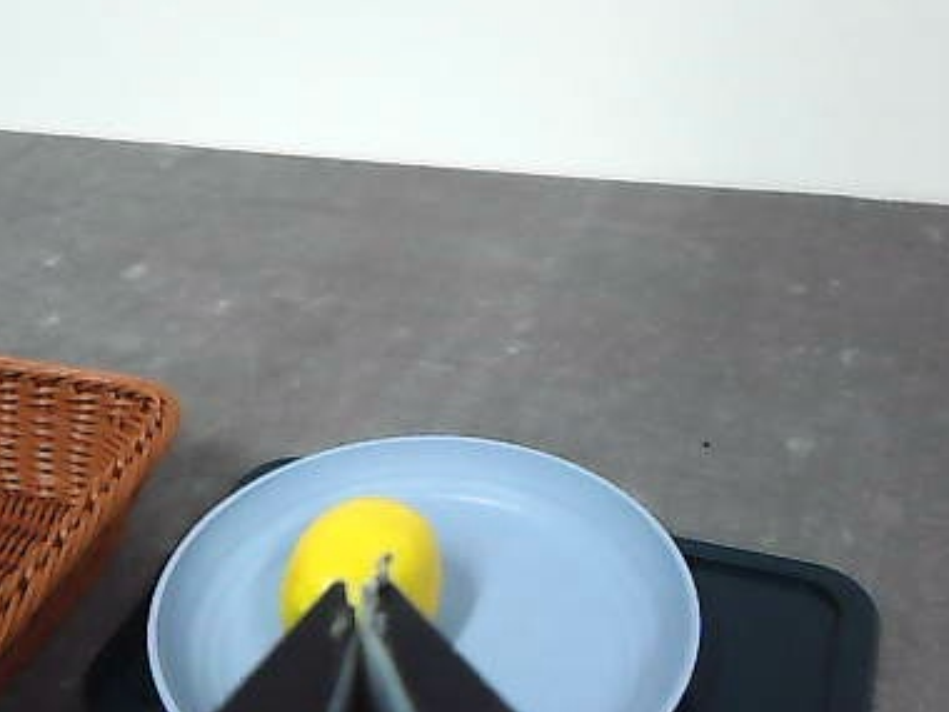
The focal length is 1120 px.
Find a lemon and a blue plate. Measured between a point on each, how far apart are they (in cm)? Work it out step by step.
Lemon: pixel (370, 535), depth ≈ 39.5 cm
Blue plate: pixel (570, 608), depth ≈ 42.2 cm
Offset across the image ≈ 8.1 cm
Depth offset = 42.2 - 39.5 = 2.7 cm
Total distance = sqrt(offset across the image^2 + depth offset^2) = sqrt(8.1^2 + 2.7^2) = 8.5 cm
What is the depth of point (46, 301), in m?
0.684
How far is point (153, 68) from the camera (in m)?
0.852
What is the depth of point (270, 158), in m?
0.842
